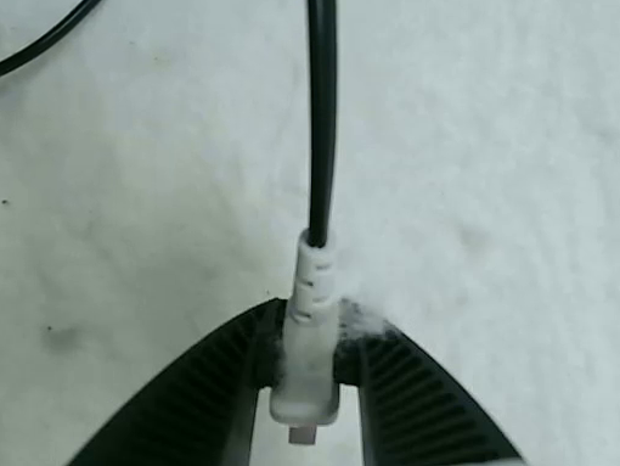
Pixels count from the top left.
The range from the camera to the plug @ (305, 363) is 0.121m.
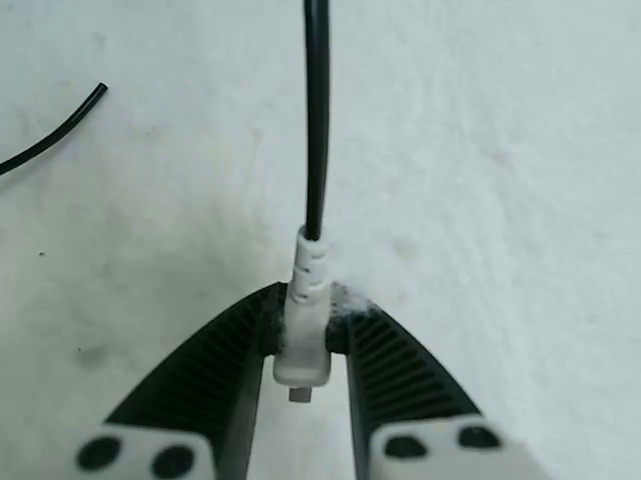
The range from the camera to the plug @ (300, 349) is 0.125m.
